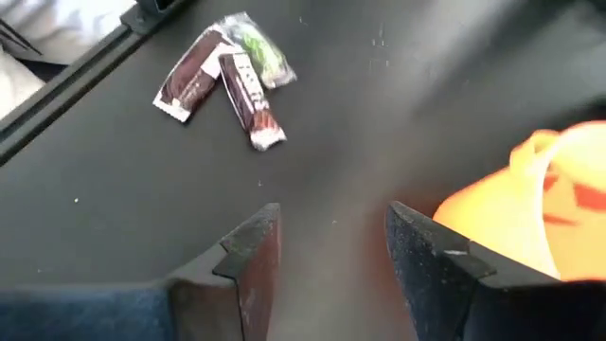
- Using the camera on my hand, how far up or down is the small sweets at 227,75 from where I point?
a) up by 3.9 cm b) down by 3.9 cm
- a
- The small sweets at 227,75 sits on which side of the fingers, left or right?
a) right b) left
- b
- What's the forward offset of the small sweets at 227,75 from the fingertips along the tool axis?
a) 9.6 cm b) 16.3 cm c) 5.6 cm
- b
